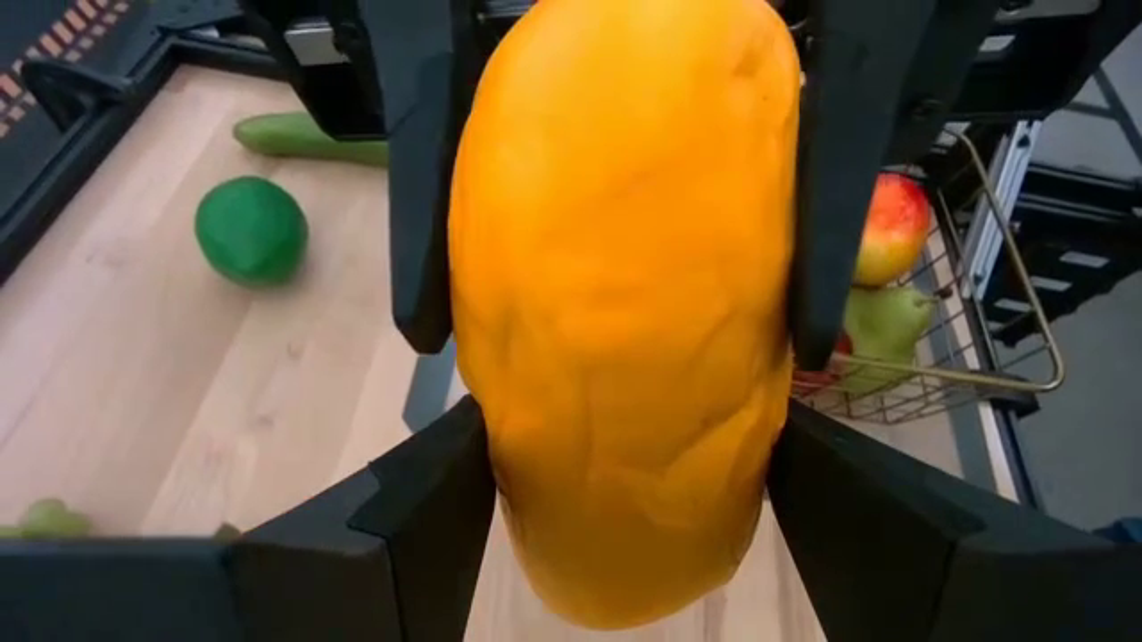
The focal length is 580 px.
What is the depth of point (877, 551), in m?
0.07
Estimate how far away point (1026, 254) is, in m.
0.59
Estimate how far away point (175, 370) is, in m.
0.37
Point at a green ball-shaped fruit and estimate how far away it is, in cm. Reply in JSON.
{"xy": [252, 229], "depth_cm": 37.2}
